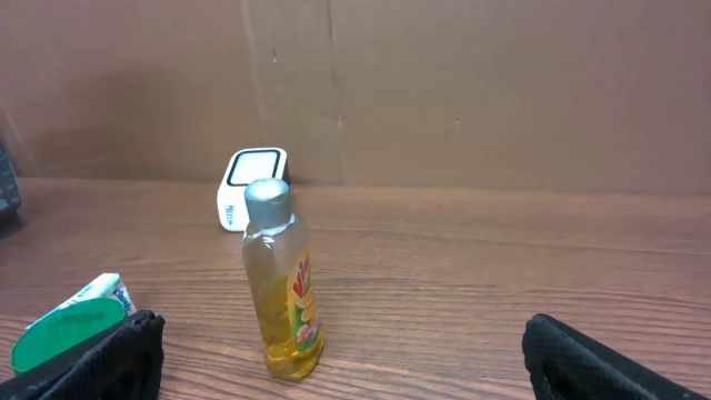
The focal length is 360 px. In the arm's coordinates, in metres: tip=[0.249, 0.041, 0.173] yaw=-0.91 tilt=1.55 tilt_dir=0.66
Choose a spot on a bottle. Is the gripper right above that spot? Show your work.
Bottle: pixel (274, 245)
Spot straight below the gripper: below the image
Offset right in the image ≈ -0.059 m
Offset up in the image ≈ 0.139 m
Image right, in the arm's axes = (cos(yaw), sin(yaw)) = (cos(-0.91), sin(-0.91)) = (0.614, -0.790)
Image up, in the arm's axes = (-sin(yaw), cos(yaw)) = (0.790, 0.614)
Move = offset right * image right + offset up * image up = -0.059 * (0.614, -0.790) + 0.139 * (0.790, 0.614) = (0.074, 0.132) m
New position = tip + move = (0.249, 0.041) + (0.074, 0.132) = (0.323, 0.173) m
Distance to move = sqrt(0.074^2 + 0.132^2) = 0.151 m
Lined up (within 0.02 m)? 0.151 >= 0.02, so no
